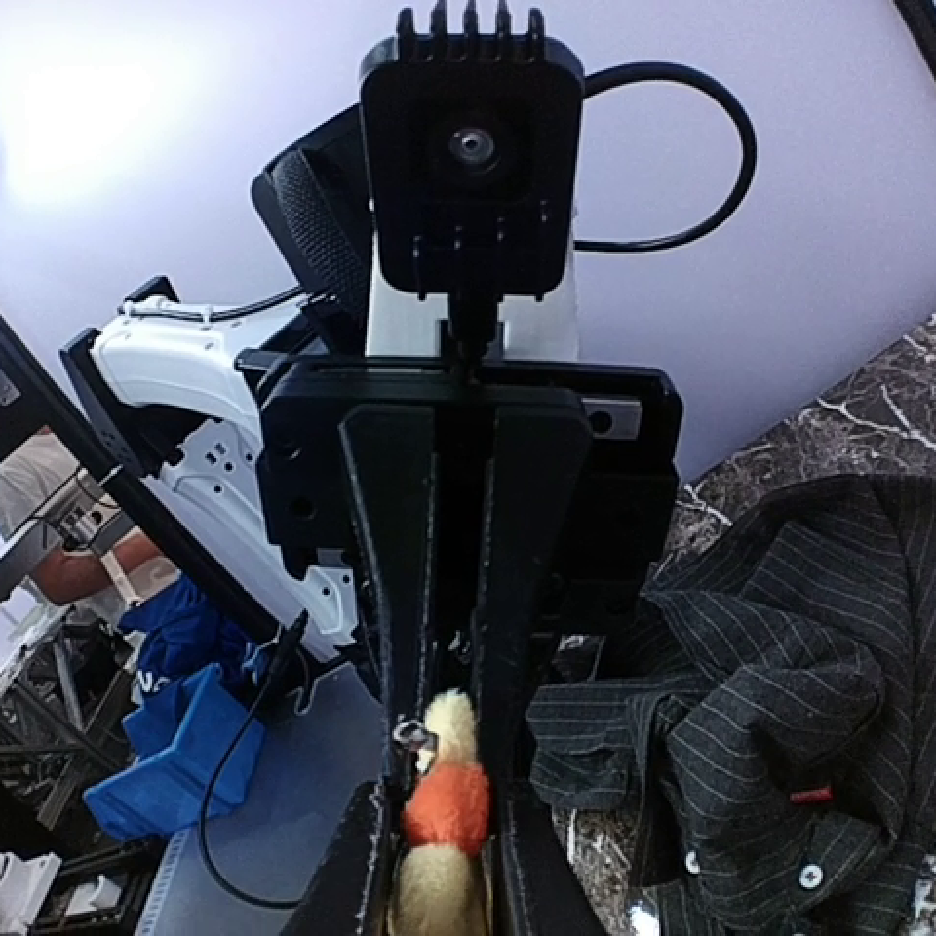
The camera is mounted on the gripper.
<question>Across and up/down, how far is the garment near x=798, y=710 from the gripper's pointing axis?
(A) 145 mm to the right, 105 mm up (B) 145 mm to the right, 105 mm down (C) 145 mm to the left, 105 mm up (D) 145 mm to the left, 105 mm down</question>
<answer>(B)</answer>
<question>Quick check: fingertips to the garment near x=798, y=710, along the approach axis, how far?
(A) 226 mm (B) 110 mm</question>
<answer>(B)</answer>
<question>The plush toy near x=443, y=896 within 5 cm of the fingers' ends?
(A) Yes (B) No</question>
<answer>(A)</answer>
